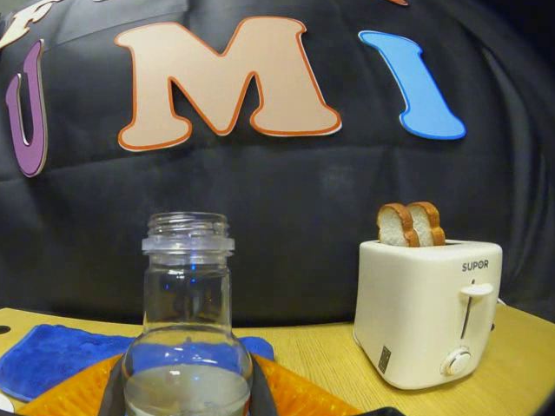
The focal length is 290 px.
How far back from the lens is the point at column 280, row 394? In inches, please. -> 3.6 in
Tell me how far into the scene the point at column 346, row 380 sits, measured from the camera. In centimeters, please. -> 27.4 cm
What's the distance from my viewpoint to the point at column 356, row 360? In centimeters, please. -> 32.4 cm
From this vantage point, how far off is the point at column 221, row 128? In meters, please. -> 0.421 m
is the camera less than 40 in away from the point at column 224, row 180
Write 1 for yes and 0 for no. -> 1
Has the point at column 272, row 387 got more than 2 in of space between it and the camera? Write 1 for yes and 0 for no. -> 1
